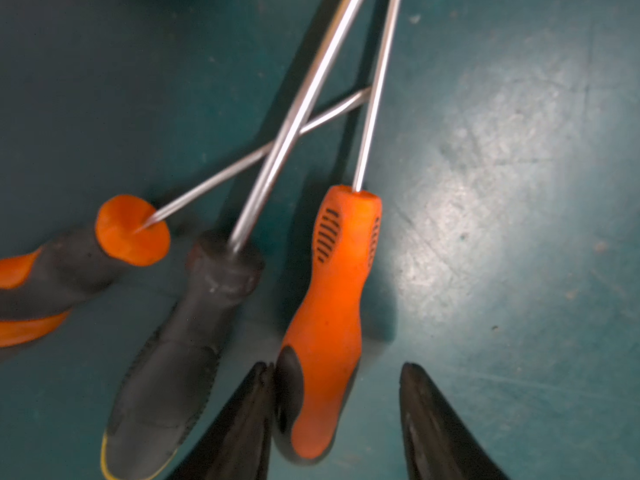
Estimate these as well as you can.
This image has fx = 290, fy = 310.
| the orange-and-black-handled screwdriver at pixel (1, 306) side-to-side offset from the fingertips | left: 8.7 cm |
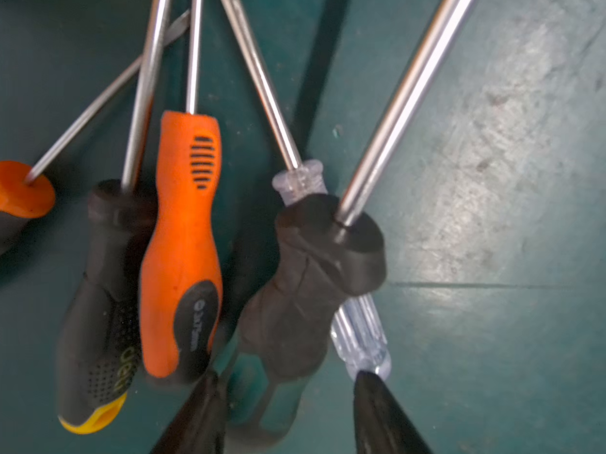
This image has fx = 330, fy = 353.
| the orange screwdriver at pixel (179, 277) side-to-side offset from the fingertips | left: 3.3 cm |
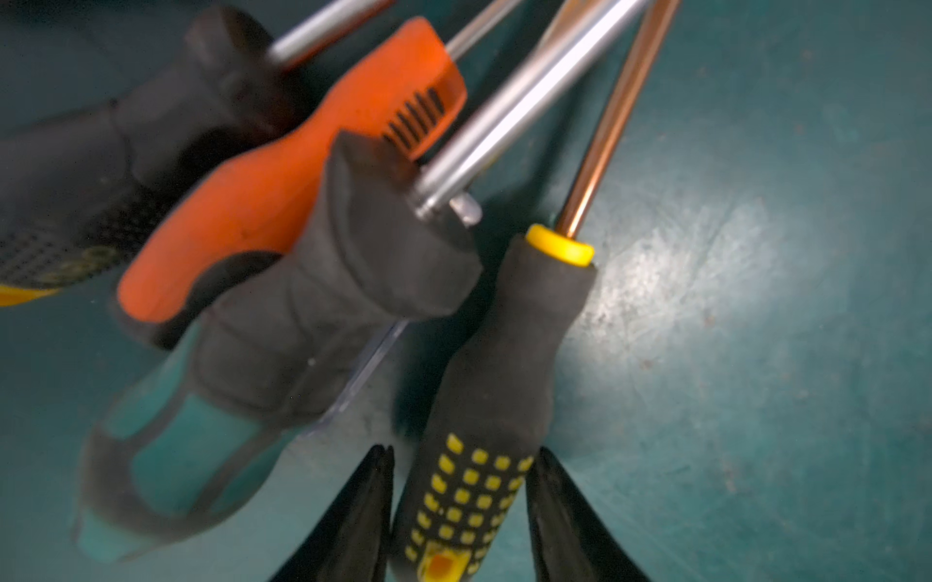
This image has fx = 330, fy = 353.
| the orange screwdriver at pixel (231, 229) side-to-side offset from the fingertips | left: 4.1 cm |
